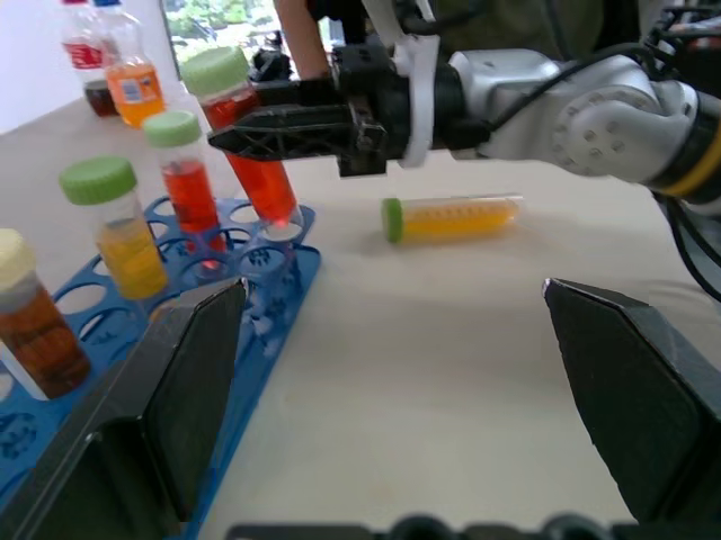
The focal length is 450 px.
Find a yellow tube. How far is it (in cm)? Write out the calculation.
Position in the image: (451, 217)
Opposite edges: (383, 221), (514, 219)
Span in pixels = sqrt((514 - 383)^2 + (221 - 219)^2) = 131 px
True span ≈ 11.3 cm
Depth = focal length * true span / span in pixels = 450 * 11.3 / 131 = 38.8 cm
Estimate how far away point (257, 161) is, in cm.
27.0
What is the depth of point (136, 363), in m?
0.065
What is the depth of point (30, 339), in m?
0.190
